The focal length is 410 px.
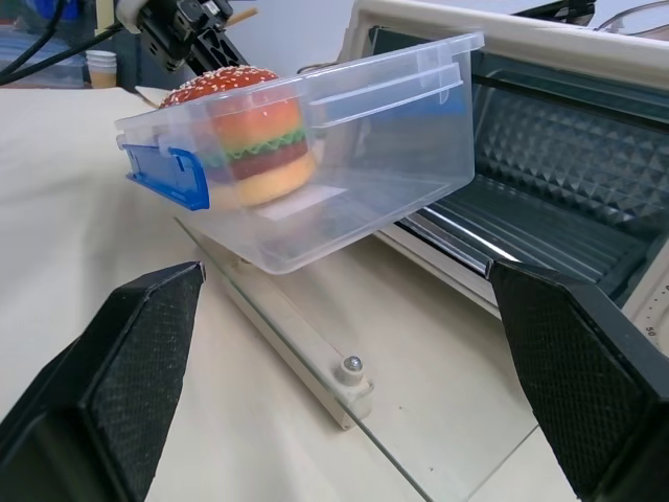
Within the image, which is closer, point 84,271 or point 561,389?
point 561,389

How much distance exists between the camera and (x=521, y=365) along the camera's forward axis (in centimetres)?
8.7

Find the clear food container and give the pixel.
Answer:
(396, 136)

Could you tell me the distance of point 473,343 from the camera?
0.893 feet

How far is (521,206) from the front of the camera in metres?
0.418

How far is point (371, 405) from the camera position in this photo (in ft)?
0.699

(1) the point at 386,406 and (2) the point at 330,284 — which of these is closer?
(1) the point at 386,406

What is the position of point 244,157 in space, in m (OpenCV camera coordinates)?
(-0.035, -0.037, 0.168)

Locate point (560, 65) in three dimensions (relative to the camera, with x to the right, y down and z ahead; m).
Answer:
(0.134, -0.106, 0.238)

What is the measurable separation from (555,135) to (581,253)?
13.1 centimetres

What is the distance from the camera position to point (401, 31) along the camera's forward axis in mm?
306

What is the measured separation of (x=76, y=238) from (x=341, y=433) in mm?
251

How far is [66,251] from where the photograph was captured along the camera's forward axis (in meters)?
0.299

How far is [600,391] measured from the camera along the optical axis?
0.063 metres

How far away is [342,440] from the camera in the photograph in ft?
0.647

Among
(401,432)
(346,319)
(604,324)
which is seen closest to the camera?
(604,324)

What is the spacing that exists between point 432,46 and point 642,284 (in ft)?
0.557

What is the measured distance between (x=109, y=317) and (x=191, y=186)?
0.436ft
